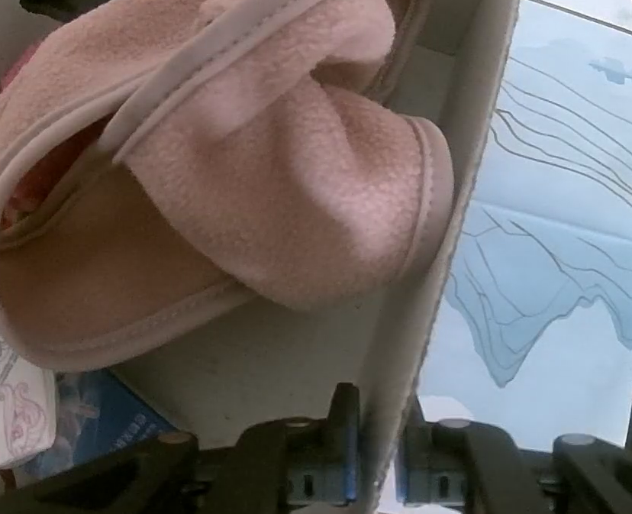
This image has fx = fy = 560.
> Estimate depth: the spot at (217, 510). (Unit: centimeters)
6.6
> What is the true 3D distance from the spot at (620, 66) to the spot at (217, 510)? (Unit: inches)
13.5
